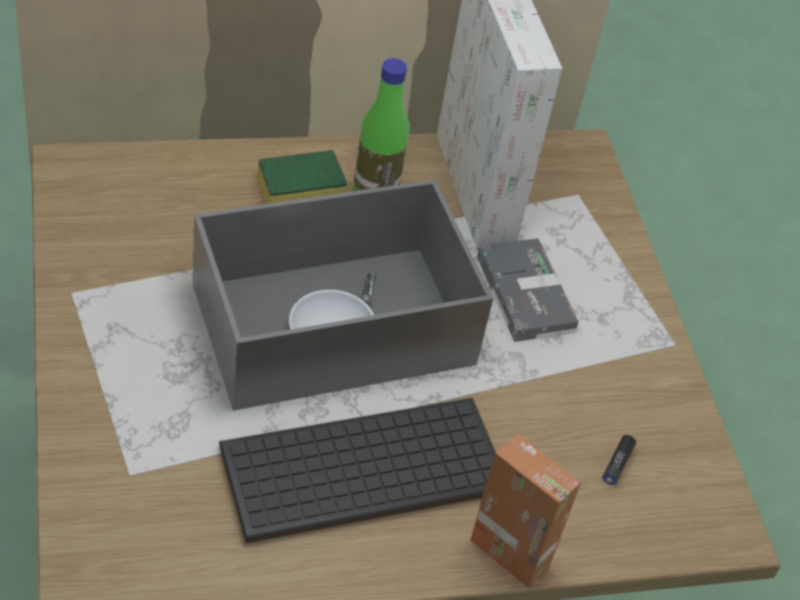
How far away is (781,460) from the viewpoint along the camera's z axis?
253.0cm

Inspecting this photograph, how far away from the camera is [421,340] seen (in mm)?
1657

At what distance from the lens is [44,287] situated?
68.17 inches

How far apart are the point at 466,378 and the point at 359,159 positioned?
0.32m

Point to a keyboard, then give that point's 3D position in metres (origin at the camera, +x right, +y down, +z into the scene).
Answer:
[357, 468], at (-0.047, 0.185, 1.587)

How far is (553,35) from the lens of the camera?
6.804ft

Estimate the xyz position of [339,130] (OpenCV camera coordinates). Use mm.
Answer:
(-90, -251, 2138)

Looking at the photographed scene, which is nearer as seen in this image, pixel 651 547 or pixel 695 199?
pixel 651 547

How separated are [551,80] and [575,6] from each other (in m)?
0.41

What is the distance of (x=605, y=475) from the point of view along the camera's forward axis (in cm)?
163.0

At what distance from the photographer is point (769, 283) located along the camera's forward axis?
282.4 cm

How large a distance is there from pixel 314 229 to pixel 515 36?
1.092ft

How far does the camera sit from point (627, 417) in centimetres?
170.7

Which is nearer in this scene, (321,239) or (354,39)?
(321,239)

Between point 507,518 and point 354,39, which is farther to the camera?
point 354,39

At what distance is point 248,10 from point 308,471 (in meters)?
0.69

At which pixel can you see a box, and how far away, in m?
(497,113), 1.730 m

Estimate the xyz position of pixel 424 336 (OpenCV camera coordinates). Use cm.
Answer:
(2.8, 4.2, 165.4)

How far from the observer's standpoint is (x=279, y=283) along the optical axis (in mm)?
1776
